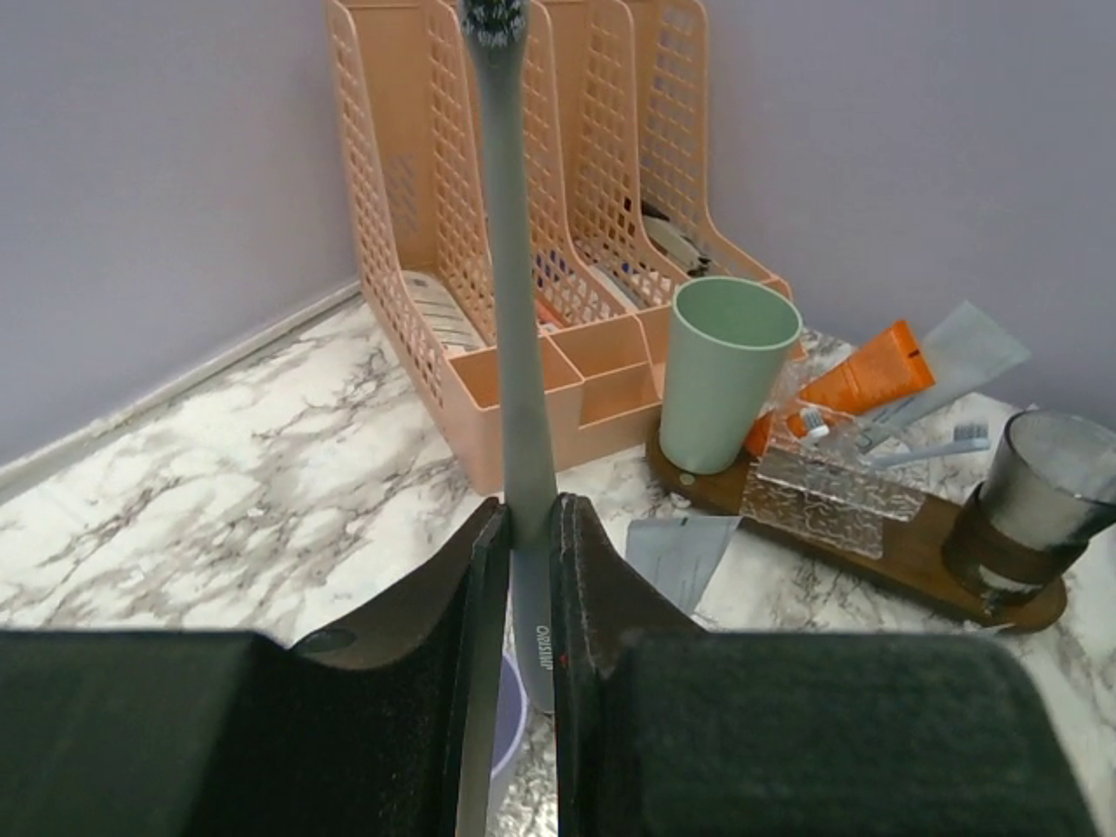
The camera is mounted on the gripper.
- In the picture, would the mint green cup at <722, 344> be moved right or left to get to the toothbrush at <501, 105>?
- Left
- On the screen, to get to the orange tube at <884, 370>, which vertical direction does the toothbrush at <501, 105> need to take?
- Down
- Taking the toothbrush at <501, 105> as the fixed target, in which direction, right or left, must the orange tube at <884, 370> travel within the frame?
- Left
- To get to the orange tube at <884, 370>, which way along the depth axis does the toothbrush at <501, 105> move, closer to the camera or farther from it?
- Farther
